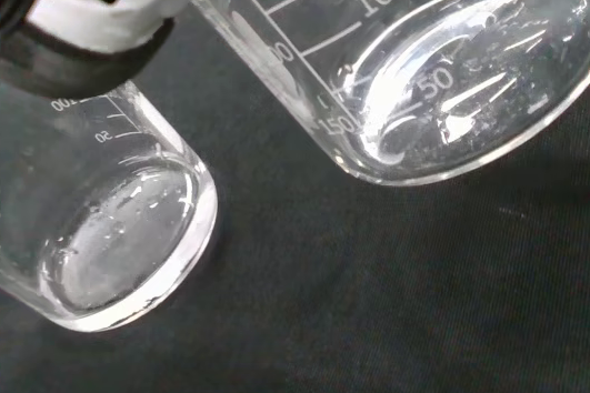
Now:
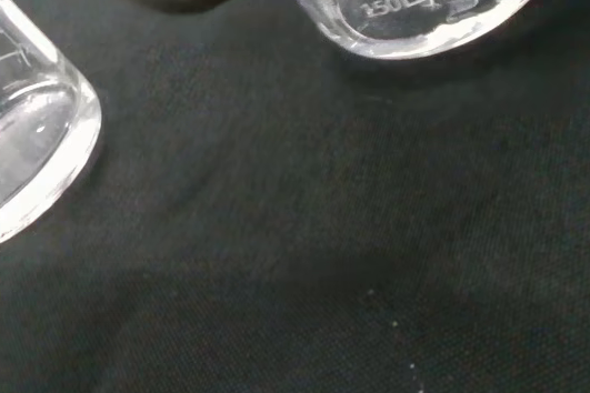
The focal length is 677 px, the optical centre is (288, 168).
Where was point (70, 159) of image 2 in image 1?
[192, 243]
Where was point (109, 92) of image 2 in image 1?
[220, 171]
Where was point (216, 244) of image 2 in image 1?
[357, 353]
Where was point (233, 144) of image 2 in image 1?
[362, 244]
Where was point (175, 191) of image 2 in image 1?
[305, 288]
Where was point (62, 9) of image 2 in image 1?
[156, 71]
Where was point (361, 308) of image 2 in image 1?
out of view
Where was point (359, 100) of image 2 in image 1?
[492, 210]
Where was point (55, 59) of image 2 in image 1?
[174, 142]
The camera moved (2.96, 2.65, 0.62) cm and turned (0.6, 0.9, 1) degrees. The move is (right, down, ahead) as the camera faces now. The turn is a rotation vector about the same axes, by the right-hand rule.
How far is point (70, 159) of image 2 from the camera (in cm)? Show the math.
In image 1: (192, 243)
Lens distortion: small
Corrected for the turn = (192, 243) rotated by (-0.6, -0.9, -1) degrees = (182, 252)
Shift in x = 182 − 70 = 112 px
Pixels from centre = 182 − 288 = -106 px
Depth = (focal length × move right − pixels from centre × move ahead) ÷ shift = (677 × 2.96 − (-106) × 0.62) ÷ 112 = (2003.92 − (-65.72)) ÷ 112 = 2069.64 ÷ 112 = 18.5 cm
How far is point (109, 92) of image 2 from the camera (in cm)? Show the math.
In image 1: (220, 171)
Lens distortion: small
Corrected for the turn = (220, 171) rotated by (-0.6, -0.9, -1) degrees = (209, 179)
Shift in x = 209 − 109 = 100 px
Pixels from centre = 209 − 288 = -79 px
Depth = (focal length × move right − pixels from centre × move ahead) ÷ shift = (677 × 2.96 − (-79) × 0.62) ÷ 100 = (2003.92 − (-48.98)) ÷ 100 = 2052.9 ÷ 100 = 20.5 cm
